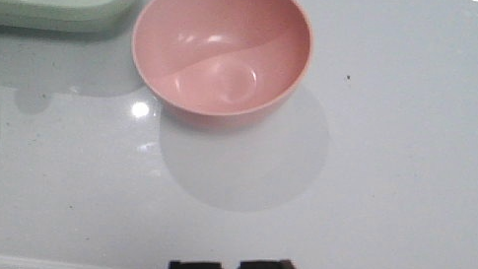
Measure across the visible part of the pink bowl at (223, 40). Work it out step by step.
True size: about 13.2 cm
Edges: (133, 44), (310, 44)
Size in the image = 310 - 133 = 177 px
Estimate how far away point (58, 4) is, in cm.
37.8
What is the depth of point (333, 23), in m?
0.442
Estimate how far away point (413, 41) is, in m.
0.431
